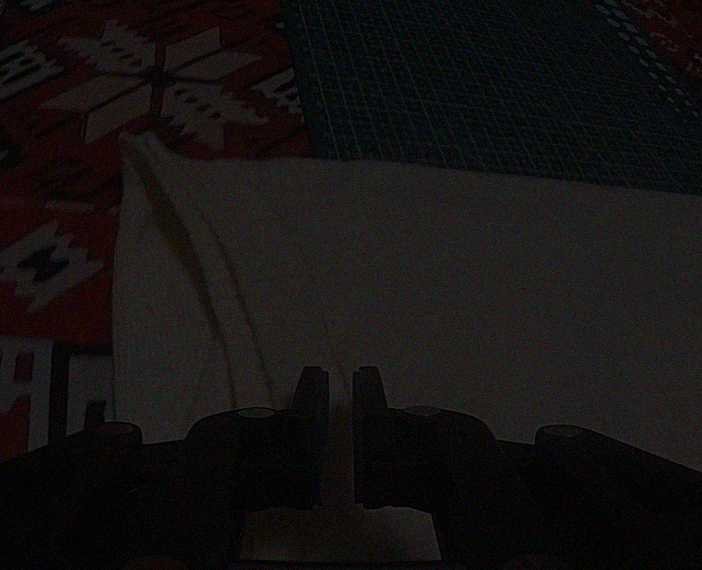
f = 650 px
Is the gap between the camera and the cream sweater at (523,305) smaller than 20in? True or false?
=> True
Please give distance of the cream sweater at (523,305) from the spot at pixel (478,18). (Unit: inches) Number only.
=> 8.9
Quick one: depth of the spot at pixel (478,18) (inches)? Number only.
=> 14.7
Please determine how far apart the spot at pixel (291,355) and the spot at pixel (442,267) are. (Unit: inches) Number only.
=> 2.6
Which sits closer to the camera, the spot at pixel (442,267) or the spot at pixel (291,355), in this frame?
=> spot at pixel (291,355)
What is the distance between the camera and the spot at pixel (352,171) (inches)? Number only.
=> 9.4
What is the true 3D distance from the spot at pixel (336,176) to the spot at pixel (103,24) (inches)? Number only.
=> 5.6
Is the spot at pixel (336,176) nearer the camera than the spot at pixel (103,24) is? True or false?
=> True
